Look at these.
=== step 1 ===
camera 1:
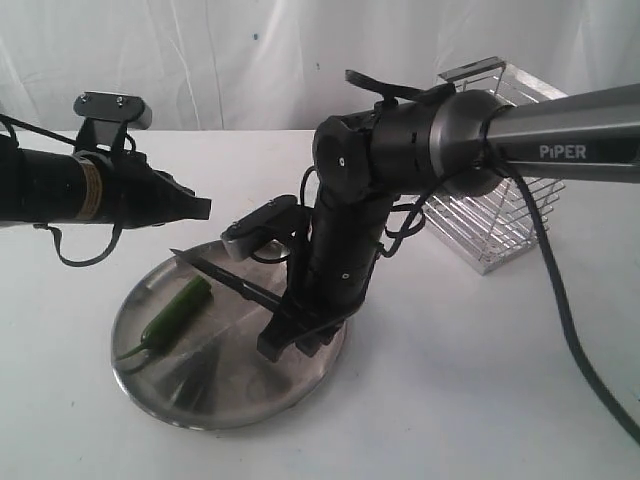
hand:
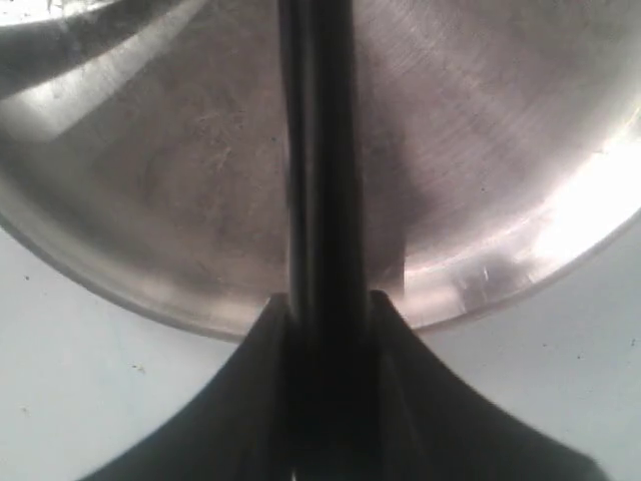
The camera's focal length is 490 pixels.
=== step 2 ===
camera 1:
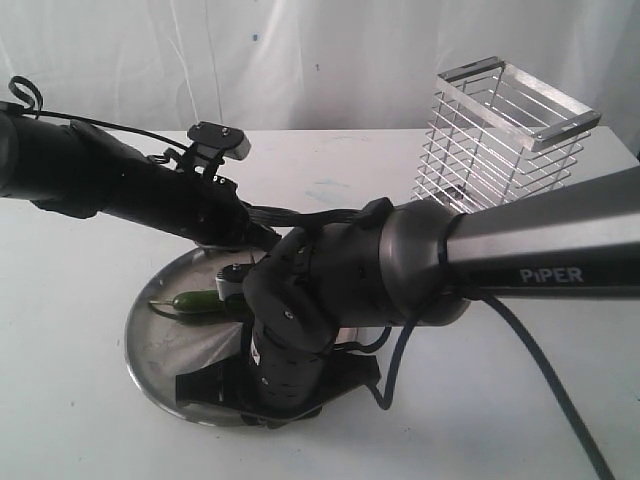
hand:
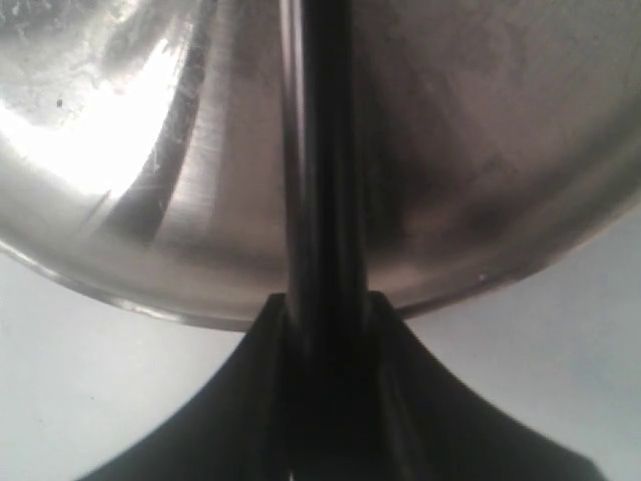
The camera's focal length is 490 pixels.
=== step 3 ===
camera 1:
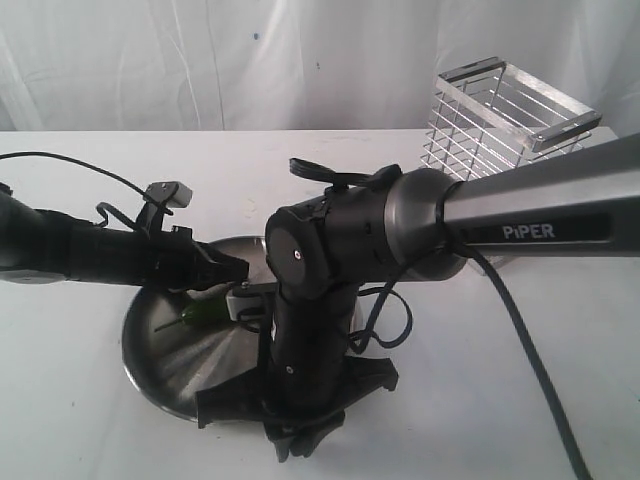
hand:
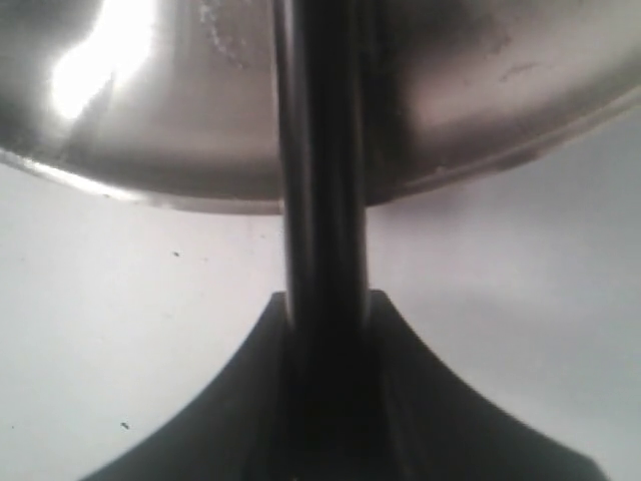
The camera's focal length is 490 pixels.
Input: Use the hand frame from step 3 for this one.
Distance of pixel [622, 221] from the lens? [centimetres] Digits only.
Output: 13.3
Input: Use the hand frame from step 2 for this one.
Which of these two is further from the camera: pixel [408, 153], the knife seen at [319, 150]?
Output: pixel [408, 153]
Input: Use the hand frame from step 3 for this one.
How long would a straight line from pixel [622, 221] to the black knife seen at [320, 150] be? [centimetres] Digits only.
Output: 9.1
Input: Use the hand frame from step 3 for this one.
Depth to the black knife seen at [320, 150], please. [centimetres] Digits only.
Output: 9.3
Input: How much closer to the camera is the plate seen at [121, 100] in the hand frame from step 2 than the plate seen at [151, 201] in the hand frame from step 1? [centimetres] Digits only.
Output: 3.0
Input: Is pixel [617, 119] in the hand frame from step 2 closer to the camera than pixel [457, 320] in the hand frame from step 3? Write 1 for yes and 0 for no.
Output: 1
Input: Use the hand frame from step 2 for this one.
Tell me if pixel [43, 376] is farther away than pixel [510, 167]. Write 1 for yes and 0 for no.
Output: 1
